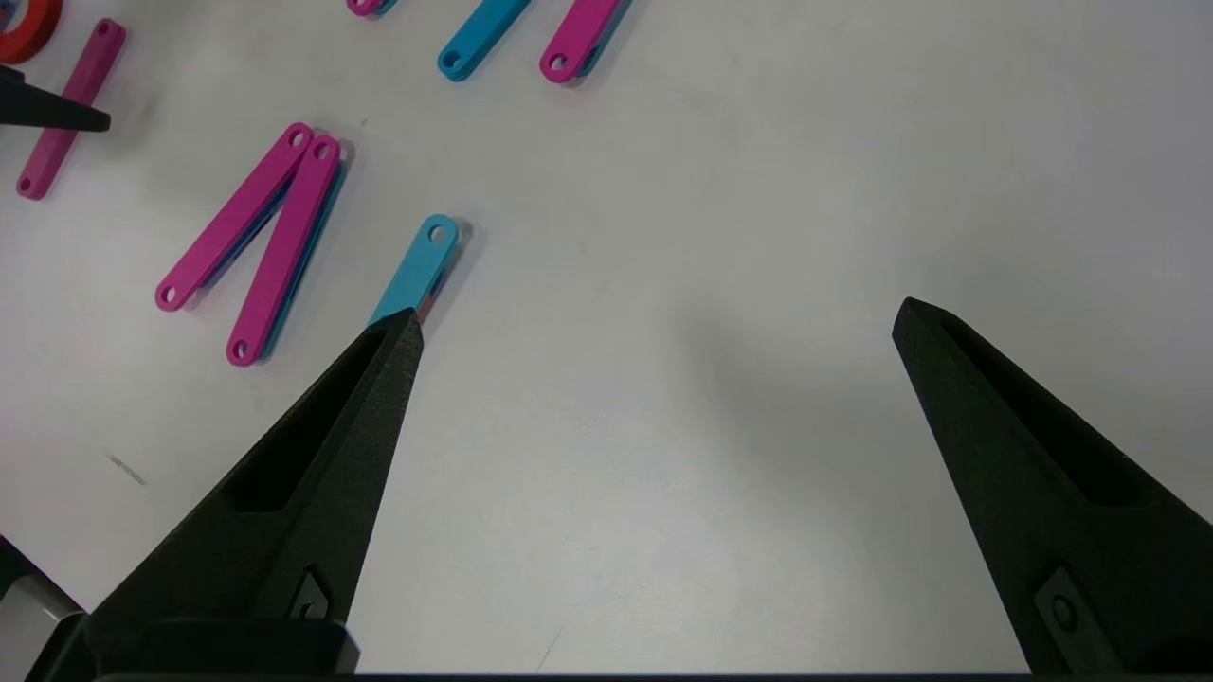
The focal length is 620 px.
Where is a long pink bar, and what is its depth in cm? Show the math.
Location: (208, 252)
Endpoints: (162, 309), (310, 128)
Span in pixels = √((310 − 162)² + (309 − 128)²) = 234 px
True span ≈ 12.9 cm
Distance from the camera = focal length × true span / span in pixels = 620 × 12.9 / 234 = 34.2 cm
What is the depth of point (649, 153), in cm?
28.5
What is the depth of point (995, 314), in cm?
23.4
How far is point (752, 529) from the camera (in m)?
0.24
